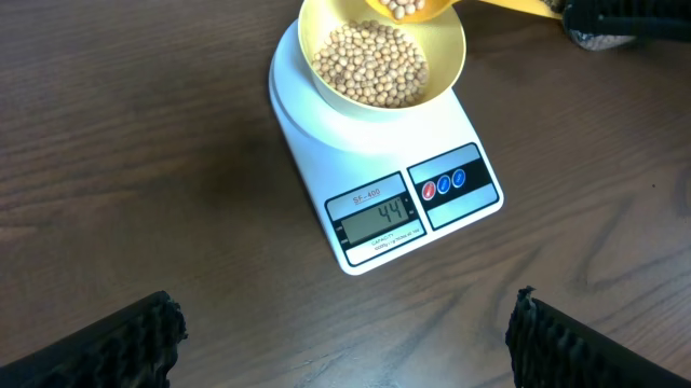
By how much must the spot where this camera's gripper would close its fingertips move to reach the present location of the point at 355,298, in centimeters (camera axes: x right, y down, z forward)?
(0.6, 4.8, 18.0)

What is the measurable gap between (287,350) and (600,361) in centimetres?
23.0

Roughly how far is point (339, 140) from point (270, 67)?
0.108 m

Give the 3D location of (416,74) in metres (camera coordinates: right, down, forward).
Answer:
(0.054, -0.096, 0.283)

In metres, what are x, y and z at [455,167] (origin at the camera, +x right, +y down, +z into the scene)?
(0.088, -0.022, 0.292)

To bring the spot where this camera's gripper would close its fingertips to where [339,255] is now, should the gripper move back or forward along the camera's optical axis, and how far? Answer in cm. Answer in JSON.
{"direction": "forward", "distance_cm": 17.0}

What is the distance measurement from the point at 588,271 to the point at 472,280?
0.110 metres

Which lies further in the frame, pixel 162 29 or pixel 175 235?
pixel 162 29

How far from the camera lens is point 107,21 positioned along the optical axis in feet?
1.012

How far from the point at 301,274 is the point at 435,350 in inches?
4.74

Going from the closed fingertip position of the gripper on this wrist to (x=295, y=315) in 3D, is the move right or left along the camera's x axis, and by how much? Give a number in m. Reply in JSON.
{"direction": "left", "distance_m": 0.040}

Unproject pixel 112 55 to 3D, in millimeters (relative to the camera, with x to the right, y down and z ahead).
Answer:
(-205, -120, 301)

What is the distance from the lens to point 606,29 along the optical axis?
0.582 feet

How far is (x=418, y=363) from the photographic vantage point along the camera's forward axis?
10.58 inches

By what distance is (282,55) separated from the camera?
27.9cm

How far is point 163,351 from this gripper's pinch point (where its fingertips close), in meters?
0.049

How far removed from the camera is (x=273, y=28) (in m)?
0.328

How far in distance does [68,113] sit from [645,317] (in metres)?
0.517

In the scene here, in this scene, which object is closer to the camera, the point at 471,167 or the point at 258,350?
the point at 258,350

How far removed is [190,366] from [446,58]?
294mm

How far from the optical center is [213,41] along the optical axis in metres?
0.316

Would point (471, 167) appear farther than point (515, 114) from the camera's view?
No

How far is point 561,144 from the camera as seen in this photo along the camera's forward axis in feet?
1.102

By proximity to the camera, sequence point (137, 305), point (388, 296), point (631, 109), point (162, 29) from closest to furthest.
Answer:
point (137, 305)
point (388, 296)
point (162, 29)
point (631, 109)

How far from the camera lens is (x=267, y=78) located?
0.313 meters

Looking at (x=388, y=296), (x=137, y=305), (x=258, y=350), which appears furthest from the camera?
(x=388, y=296)

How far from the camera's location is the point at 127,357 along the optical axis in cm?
7.7
